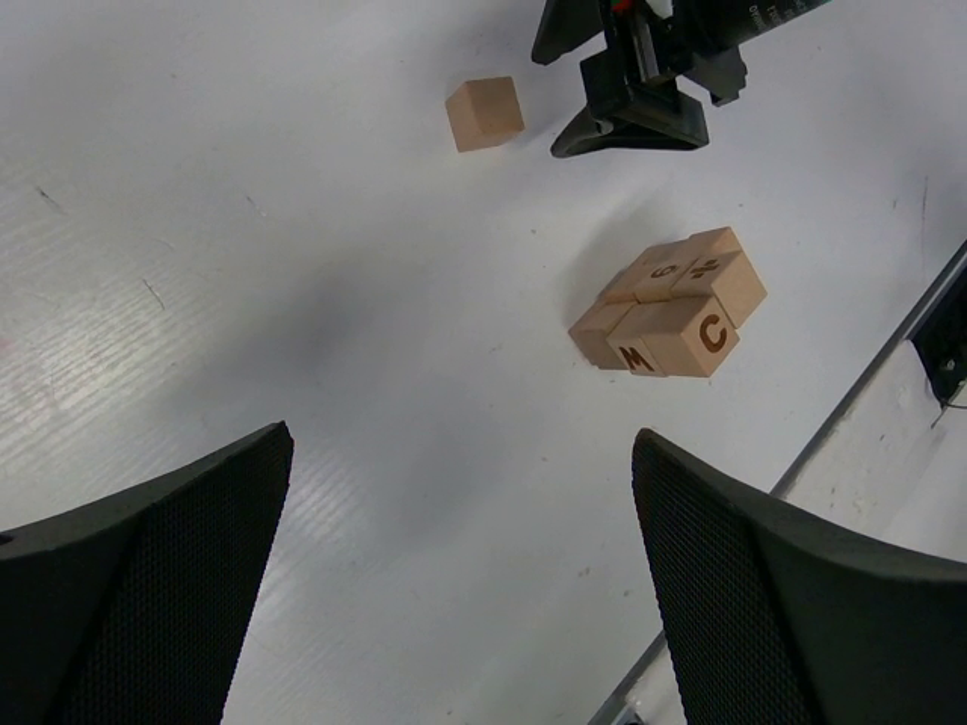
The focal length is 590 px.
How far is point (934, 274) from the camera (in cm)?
55.2
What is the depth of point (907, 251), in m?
0.533
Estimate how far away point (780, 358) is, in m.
0.464
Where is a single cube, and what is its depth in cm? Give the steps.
Pixel: (485, 114)
Endpoints: (448, 121), (519, 105)
Span in the image = sqrt((519 - 448)^2 + (121 - 105)^2) = 73 px
True span ≈ 4.1 cm
Distance from the camera = focal length * true span / span in the image = 590 * 4.1 / 73 = 33.1 cm
